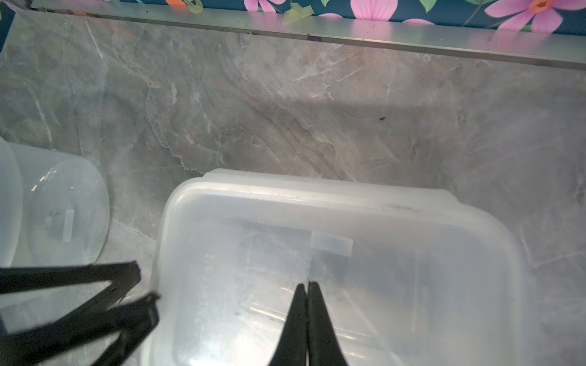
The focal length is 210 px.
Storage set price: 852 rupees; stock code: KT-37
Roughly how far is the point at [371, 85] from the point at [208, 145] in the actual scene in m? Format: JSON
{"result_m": 0.162}
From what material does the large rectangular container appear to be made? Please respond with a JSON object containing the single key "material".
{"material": "plastic"}
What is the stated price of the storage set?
852 rupees
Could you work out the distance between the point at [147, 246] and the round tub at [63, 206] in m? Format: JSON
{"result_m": 0.131}
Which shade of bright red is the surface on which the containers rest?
The surface is grey, not red.
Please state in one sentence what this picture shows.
The picture shows a large translucent rectangular container and a smaller rounded one on a grey, marble-patterned surface, with dark gripper parts in the foreground and a floral-patterned strip with a metallic edge at the top.
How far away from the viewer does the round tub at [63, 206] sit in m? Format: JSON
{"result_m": 0.240}
